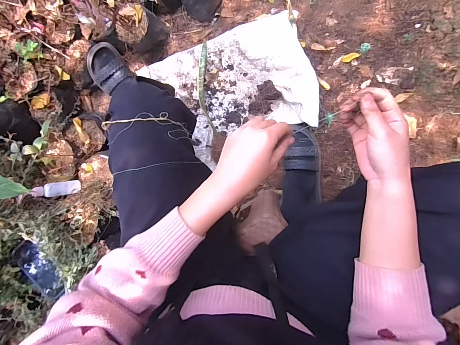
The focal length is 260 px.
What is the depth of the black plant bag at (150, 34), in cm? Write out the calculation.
Edge pixels: (142, 6), (142, 60)
Actual span ≈ 15.4 cm
Span in pixels = 60 - 6 = 54 px
Depth = focal length × actual span / span in pixels = 260 × 15.4 / 54 = 74.1 cm
